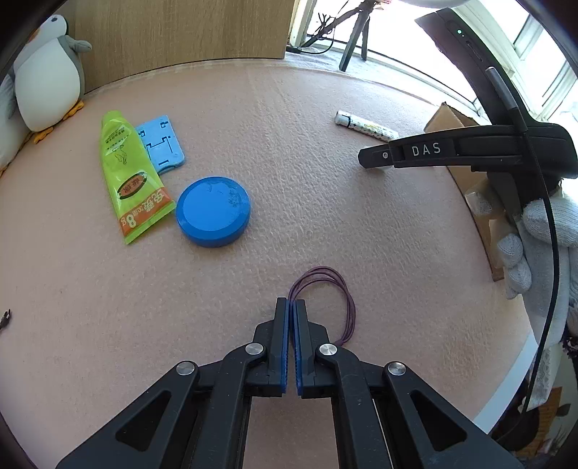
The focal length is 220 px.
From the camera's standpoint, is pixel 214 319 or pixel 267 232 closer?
pixel 214 319

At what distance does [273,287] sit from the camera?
13.7 cm

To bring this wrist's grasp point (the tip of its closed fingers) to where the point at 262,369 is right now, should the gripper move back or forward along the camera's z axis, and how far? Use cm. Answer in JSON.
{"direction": "back", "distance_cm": 5.7}

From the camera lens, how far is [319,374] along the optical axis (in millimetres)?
71

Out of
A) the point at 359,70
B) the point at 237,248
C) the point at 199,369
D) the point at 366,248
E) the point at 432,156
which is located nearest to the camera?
the point at 199,369

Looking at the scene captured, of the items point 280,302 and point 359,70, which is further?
point 359,70

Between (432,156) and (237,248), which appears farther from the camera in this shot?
(237,248)

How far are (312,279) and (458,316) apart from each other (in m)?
0.148

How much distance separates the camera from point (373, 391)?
0.212ft

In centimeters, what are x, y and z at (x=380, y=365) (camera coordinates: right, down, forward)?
(6.2, 8.2, 12.8)

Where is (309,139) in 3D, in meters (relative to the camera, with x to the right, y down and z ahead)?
(0.019, -0.105, 0.201)

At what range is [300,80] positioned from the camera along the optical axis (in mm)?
258

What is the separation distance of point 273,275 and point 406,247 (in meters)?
0.115

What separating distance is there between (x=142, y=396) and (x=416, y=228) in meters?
0.224

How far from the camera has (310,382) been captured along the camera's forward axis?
2.61 inches

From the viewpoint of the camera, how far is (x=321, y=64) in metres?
0.315

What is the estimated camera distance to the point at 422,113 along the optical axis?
318 mm

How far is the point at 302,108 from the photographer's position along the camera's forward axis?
22.3cm

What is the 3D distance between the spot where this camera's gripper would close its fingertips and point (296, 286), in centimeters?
1.4

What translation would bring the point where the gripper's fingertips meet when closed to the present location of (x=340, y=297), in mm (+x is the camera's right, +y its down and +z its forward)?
(33, -1, 13)

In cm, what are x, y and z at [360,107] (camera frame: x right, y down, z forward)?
(9.8, -19.4, 25.6)

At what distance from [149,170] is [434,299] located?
253 millimetres

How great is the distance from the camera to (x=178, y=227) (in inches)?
5.49

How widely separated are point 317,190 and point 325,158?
0.042 metres

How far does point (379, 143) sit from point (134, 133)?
25.9 cm

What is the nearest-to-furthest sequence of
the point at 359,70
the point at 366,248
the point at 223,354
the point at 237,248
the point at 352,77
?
1. the point at 223,354
2. the point at 237,248
3. the point at 366,248
4. the point at 352,77
5. the point at 359,70

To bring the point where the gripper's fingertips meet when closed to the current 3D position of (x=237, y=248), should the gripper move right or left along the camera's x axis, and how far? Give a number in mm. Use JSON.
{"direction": "left", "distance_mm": 34}
